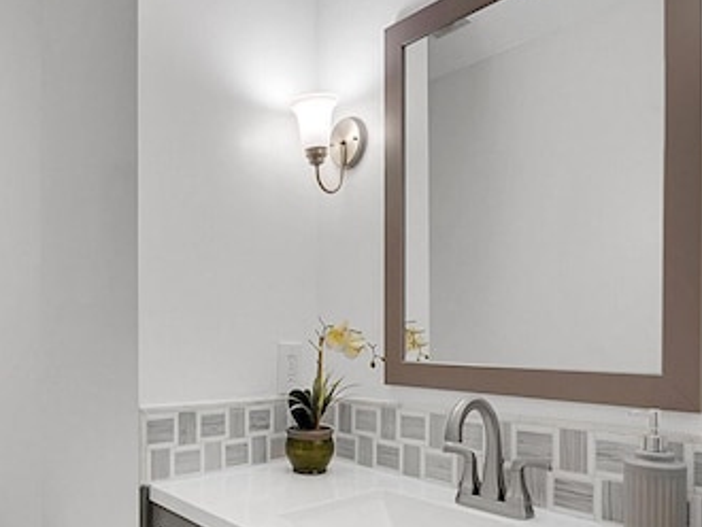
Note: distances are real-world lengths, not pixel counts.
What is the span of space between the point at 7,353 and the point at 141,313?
2.54 ft

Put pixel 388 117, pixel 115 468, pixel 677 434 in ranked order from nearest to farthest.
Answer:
pixel 677 434, pixel 115 468, pixel 388 117

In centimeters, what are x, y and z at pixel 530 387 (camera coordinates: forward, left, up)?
(126, -35, -26)

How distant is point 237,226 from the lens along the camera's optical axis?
61.2 inches

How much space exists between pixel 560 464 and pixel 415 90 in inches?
36.8

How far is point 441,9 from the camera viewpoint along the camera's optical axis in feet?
4.98

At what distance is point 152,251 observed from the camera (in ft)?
4.48

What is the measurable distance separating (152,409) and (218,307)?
317 millimetres

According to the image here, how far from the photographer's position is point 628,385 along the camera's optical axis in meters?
1.14

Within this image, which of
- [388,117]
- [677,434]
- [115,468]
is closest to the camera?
[677,434]

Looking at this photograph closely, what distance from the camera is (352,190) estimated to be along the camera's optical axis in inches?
66.4

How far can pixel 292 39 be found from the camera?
1.77 m

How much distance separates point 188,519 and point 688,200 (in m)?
1.09

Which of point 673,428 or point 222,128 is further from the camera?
point 222,128

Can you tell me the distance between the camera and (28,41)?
194cm

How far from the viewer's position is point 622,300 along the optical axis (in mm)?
1181

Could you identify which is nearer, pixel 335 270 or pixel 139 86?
pixel 139 86

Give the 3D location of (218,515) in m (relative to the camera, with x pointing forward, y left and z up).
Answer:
(1.06, 0.26, -0.49)

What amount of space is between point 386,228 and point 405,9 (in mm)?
540

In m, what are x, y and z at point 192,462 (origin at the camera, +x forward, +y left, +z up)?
(1.36, 0.39, -0.49)

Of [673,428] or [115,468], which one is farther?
[115,468]

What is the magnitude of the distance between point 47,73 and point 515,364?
5.53ft

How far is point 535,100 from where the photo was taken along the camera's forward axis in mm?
1354
